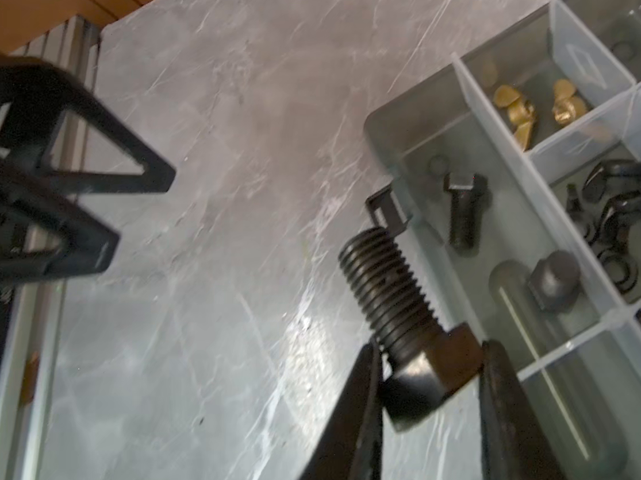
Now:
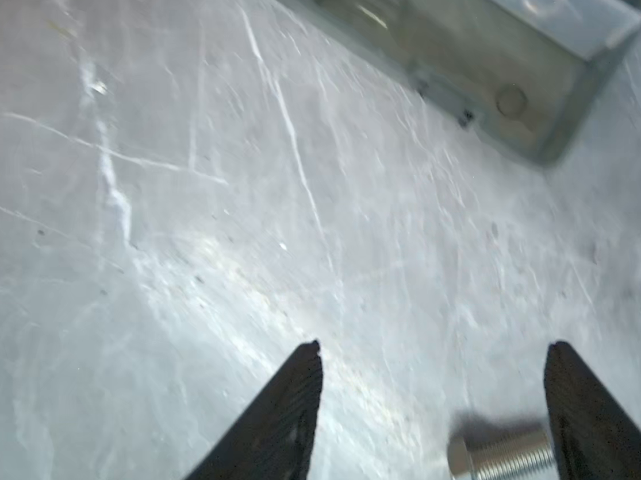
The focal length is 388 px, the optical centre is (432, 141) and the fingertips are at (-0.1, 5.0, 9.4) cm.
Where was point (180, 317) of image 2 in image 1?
out of view
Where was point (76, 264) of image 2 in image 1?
[204, 476]
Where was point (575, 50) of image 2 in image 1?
out of view
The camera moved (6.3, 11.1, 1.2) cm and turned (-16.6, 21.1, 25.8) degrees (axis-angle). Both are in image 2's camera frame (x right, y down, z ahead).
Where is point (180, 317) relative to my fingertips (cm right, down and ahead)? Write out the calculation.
In image 1: out of view, so can't triangulate
Depth ~ 20.6 cm
Right of the camera ~ -13.4 cm
Down from the camera ~ 8.8 cm
From the fingertips = (right, down, depth) - fingertips = (-13.4, 8.8, 20.6) - (-0.1, 5.0, 9.4) = (-13.3, 3.8, 11.2) cm
If I closed now, would that point be between the fingertips? no
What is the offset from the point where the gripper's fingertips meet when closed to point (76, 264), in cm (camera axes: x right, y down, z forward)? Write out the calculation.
In image 1: (204, 476)
Lens distortion: small
Corrected for the turn = (204, 476) rotated by (16.6, -21.1, -25.8) degrees = (214, 454)
Shift in y = 454 - 264 = 190 px
Pixels from centre = 454 - 141 = 313 px
Depth = (focal length * move down - pixels from centre * move ahead) / shift = (388 * 11.1 - 313 * 1.2) / 190 = (4306.8 - 375.6) / 190 = 3931.2 / 190 = 20.7 cm
Right of the camera ~ -19.0 cm
Down from the camera ~ 6.2 cm
From the fingertips = (right, down, depth) - fingertips = (-19.0, 6.2, 20.7) - (-0.1, 5.0, 9.4) = (-18.9, 1.2, 11.3) cm
If I closed now, would that point be between the fingertips? no
